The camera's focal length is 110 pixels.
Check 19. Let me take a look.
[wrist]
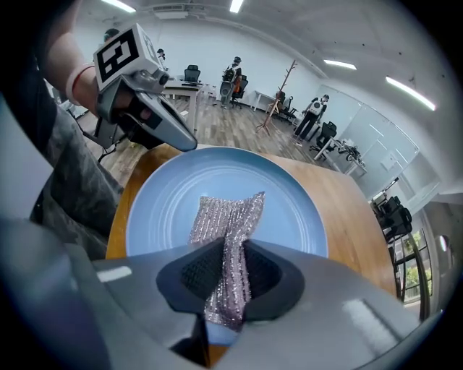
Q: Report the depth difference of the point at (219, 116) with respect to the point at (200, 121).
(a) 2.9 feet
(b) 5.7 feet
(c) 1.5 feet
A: (c)
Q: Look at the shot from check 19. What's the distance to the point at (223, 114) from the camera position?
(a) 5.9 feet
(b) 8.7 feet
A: (b)
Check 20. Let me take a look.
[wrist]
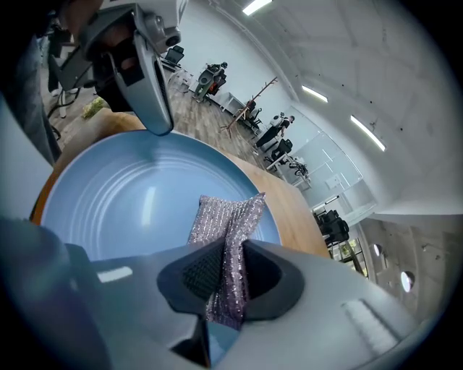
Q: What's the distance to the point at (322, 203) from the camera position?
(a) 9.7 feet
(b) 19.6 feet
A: (a)
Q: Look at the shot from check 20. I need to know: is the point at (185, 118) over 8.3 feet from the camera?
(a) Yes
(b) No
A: (b)
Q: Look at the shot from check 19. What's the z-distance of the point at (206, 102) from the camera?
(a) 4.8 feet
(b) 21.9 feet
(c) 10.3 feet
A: (c)
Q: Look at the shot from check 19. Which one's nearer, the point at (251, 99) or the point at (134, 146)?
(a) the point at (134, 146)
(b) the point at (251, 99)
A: (a)
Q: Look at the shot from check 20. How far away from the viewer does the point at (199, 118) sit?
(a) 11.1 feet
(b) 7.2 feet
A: (b)
